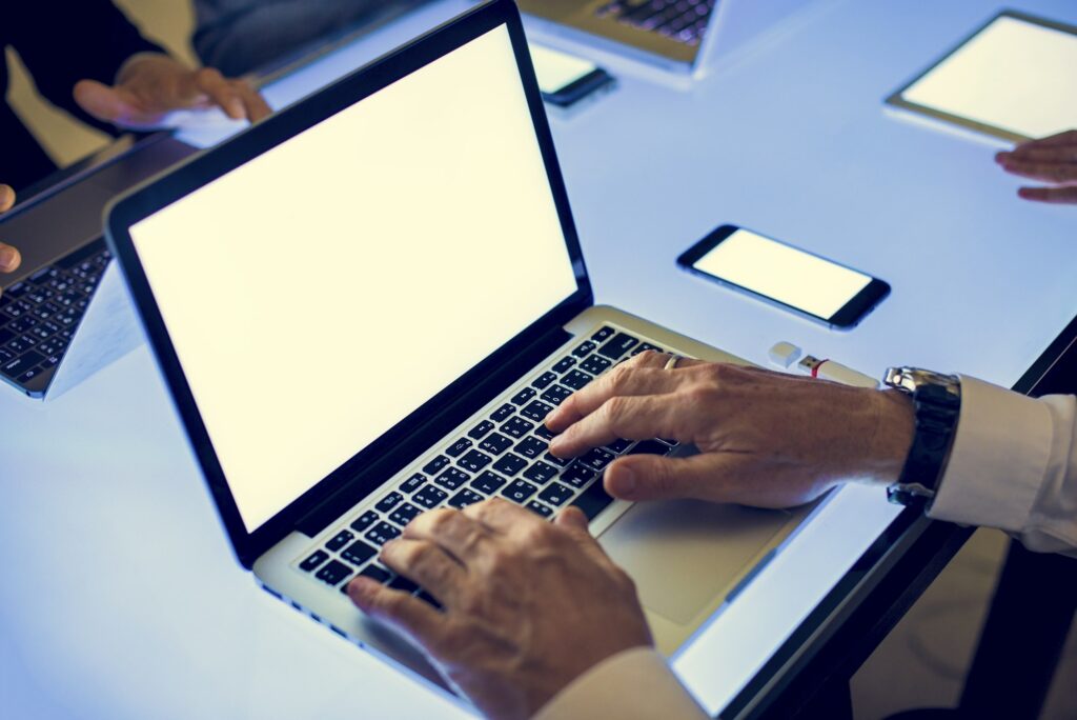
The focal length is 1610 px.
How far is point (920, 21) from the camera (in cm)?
126.7
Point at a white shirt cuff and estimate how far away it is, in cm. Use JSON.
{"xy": [994, 458], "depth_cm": 83.5}
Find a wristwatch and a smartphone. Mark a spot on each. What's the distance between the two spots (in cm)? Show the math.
Wristwatch: at (927, 434), depth: about 83.8 cm
Smartphone: at (786, 275), depth: about 99.3 cm
Offset in the image plane: about 10.3 cm
Depth offset = 99.3 - 83.8 = 15.5 cm
Straight-line distance = sqrt(offset in the image plane^2 + depth offset^2) = sqrt(10.3^2 + 15.5^2) = 18.6 cm
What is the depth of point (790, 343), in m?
0.934
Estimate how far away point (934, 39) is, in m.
1.236
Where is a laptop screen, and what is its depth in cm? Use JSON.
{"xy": [359, 272], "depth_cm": 81.8}
